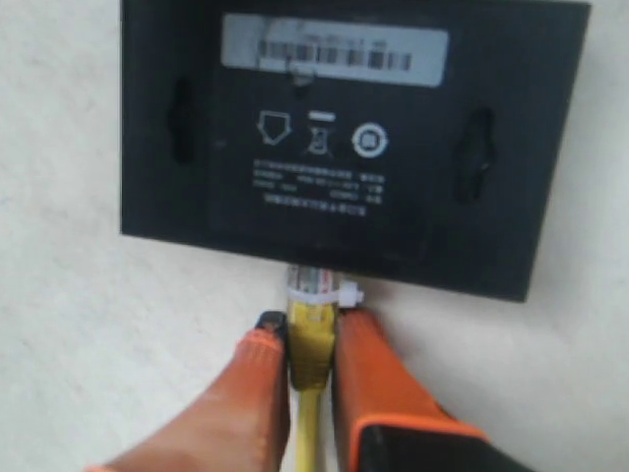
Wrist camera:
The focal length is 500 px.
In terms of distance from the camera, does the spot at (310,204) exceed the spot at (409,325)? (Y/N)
N
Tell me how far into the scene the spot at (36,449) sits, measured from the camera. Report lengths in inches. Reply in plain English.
Along the camera's viewing axis, the spot at (36,449) is 6.3 in out.
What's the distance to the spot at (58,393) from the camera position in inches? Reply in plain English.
The spot at (58,393) lies at roughly 6.0 in from the camera.
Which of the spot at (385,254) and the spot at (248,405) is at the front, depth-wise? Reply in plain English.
Comparing the spot at (385,254) with the spot at (248,405), the nearer to the camera is the spot at (248,405).
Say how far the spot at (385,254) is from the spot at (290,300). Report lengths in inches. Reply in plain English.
distance from the spot at (385,254) to the spot at (290,300) is roughly 1.0 in
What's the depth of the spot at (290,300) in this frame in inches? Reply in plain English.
Along the camera's viewing axis, the spot at (290,300) is 4.4 in out.
